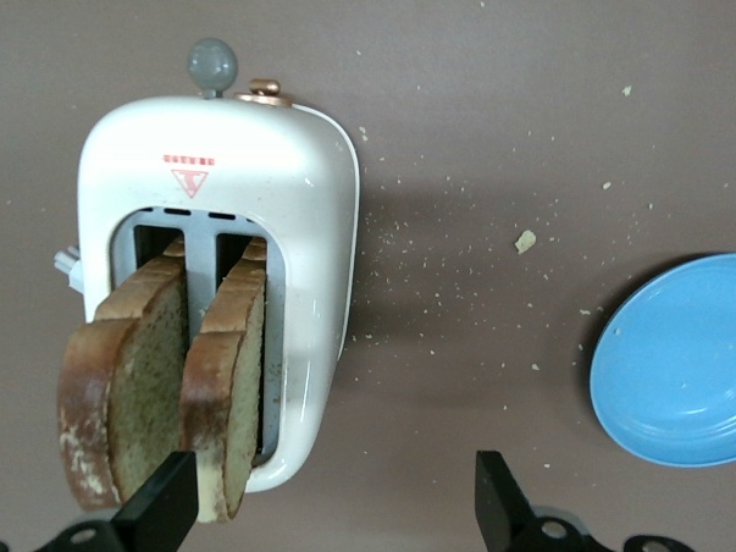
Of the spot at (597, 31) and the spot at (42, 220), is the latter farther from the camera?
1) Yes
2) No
1
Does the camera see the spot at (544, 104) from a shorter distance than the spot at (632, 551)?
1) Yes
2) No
2
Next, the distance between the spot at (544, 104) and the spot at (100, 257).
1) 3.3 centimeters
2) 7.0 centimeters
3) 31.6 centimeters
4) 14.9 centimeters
3
